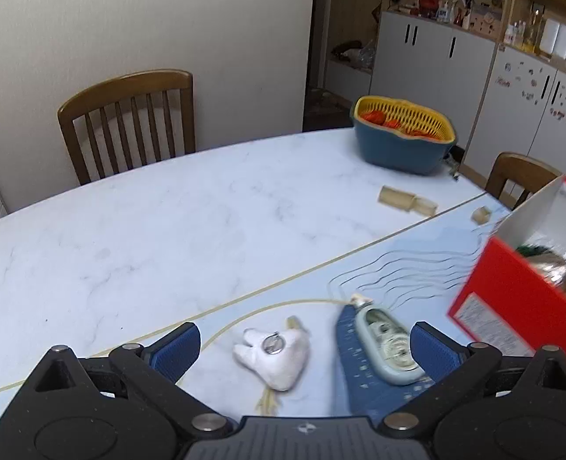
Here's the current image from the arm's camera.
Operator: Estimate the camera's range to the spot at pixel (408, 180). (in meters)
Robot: 0.491 m
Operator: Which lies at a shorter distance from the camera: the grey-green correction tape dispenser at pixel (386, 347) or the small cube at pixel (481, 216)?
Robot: the grey-green correction tape dispenser
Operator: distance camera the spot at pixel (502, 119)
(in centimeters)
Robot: 161.4 cm
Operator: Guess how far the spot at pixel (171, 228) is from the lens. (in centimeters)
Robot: 38.4 cm
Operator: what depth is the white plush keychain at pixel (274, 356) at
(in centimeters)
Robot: 23.8 cm
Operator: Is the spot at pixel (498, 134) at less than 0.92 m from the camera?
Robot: no
